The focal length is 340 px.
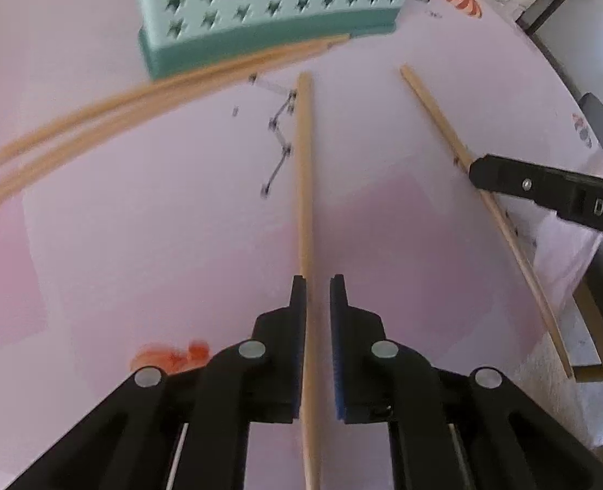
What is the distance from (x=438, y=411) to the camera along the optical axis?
55 mm

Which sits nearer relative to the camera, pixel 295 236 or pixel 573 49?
pixel 295 236

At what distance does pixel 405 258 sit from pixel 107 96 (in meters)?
0.186

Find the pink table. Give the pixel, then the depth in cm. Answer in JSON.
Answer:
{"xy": [99, 211], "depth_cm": 13.8}

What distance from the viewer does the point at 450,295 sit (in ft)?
0.531

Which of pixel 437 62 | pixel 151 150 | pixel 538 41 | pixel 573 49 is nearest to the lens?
pixel 151 150

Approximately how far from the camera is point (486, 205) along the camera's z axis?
0.604 feet

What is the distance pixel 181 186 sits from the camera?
0.492 ft

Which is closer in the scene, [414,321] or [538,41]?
[414,321]

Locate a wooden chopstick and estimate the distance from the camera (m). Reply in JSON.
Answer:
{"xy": [304, 184], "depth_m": 0.163}

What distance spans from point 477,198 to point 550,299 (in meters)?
0.087

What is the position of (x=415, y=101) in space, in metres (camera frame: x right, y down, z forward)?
(0.075, -0.093, 0.197)

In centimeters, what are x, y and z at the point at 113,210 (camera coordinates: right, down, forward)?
(-8.9, -1.4, 14.0)

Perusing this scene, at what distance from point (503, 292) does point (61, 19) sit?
35.8cm

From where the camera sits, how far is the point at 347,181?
0.553ft

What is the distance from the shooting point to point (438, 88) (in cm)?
20.6

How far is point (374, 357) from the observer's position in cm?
7.3

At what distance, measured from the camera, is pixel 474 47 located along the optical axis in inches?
9.35
